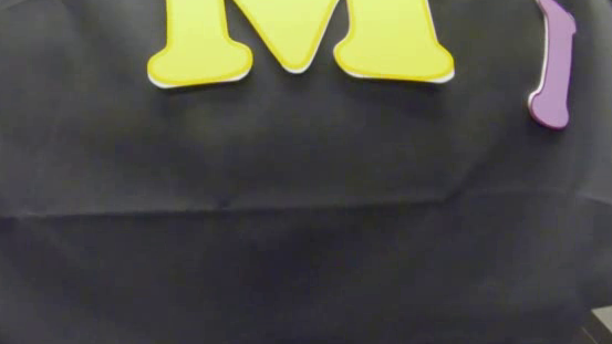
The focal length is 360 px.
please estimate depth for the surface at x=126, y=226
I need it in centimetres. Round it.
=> 36
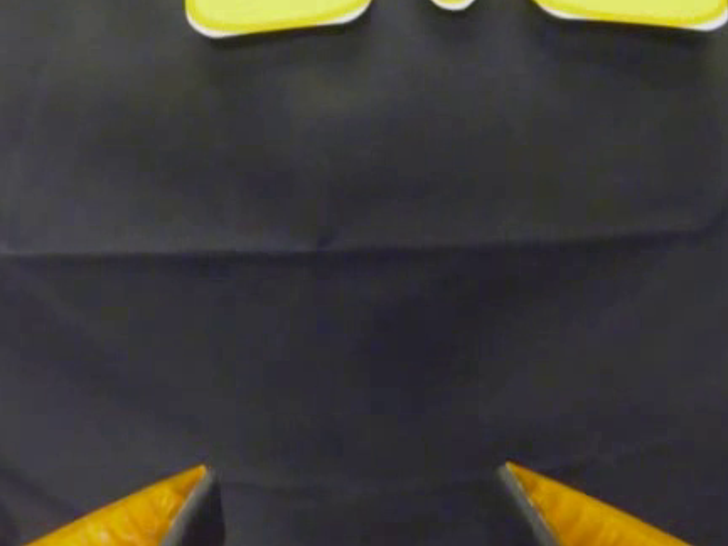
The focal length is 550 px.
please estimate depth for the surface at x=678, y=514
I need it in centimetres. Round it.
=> 43
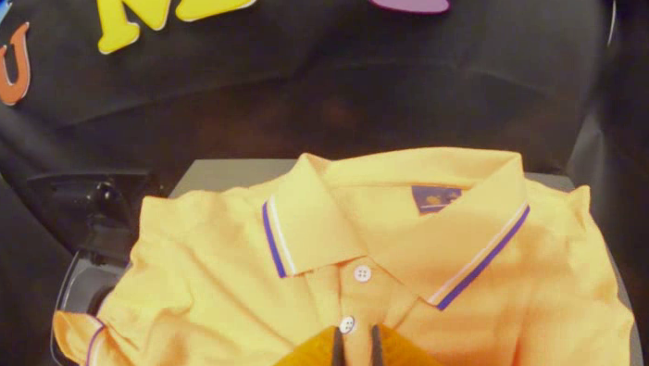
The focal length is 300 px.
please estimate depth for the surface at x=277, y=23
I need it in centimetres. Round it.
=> 46
